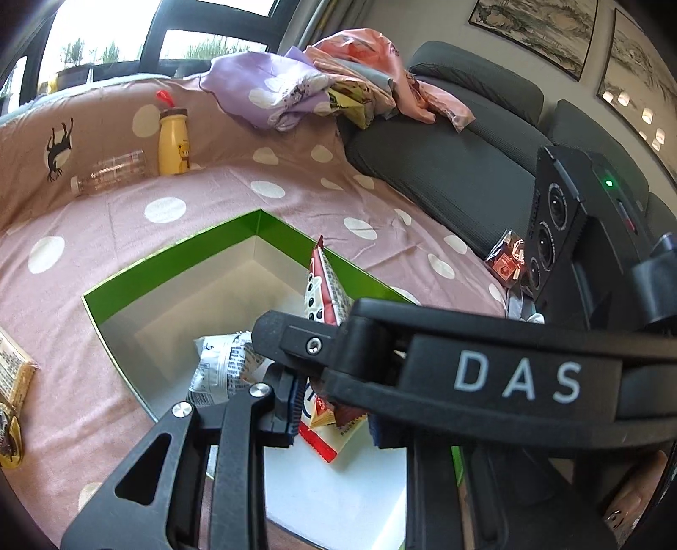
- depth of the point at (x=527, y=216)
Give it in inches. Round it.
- 24in
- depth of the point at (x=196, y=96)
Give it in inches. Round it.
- 15in
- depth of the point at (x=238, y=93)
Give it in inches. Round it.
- 16in
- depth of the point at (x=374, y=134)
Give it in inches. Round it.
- 29in
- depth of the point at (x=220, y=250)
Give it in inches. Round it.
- 9in
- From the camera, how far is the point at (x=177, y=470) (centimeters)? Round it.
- 4cm
